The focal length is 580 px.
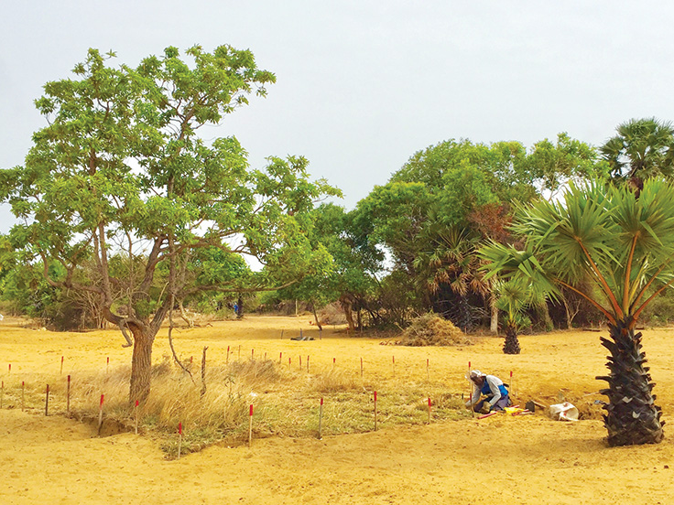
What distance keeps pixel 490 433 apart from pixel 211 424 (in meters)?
4.06

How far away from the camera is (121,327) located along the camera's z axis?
910cm

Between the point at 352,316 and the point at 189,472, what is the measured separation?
932 inches

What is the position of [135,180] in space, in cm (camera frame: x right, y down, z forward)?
(-287, -103, 846)

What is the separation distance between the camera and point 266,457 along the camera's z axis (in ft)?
23.5

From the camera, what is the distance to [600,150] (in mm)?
28006

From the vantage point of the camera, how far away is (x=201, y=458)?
23.3 feet

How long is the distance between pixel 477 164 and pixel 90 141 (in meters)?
20.8

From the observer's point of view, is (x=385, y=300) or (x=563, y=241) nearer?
(x=563, y=241)

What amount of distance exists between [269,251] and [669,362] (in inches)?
494

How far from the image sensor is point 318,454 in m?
7.33

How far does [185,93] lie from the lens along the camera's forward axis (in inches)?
371

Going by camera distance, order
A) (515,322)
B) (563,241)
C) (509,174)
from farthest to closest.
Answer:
1. (509,174)
2. (515,322)
3. (563,241)

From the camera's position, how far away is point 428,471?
6.48 metres

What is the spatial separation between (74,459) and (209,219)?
3.60 m

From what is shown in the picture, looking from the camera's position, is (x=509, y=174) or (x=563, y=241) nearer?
(x=563, y=241)

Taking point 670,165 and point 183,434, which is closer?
point 183,434

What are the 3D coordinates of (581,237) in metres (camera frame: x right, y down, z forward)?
(2.94, -0.18, 6.82)

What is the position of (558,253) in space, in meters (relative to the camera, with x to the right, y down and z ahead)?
(2.84, 0.02, 7.30)

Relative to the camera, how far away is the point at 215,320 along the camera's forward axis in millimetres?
43693

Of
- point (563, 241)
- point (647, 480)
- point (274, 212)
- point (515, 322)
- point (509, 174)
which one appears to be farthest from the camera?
point (509, 174)

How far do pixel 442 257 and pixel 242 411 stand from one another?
17678 mm

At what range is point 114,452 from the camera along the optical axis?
738 centimetres
